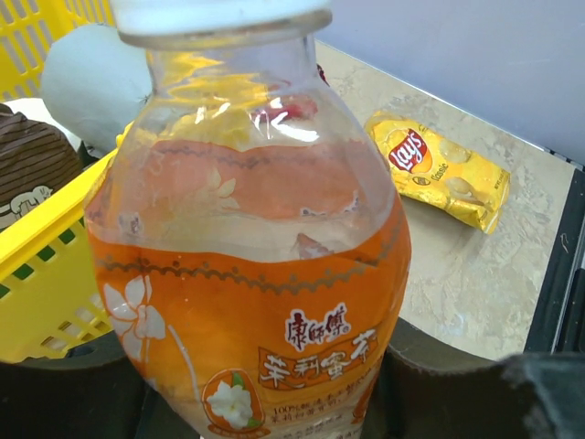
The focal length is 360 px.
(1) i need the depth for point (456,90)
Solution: It's roughly 67.3 cm from the lens.
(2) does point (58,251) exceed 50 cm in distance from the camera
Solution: nope
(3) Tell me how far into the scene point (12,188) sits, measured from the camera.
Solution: Around 21.3 cm.
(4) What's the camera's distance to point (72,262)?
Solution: That's 24.4 cm.
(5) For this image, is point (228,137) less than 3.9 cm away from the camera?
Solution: nope
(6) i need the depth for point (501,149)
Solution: I'd estimate 60.3 cm.
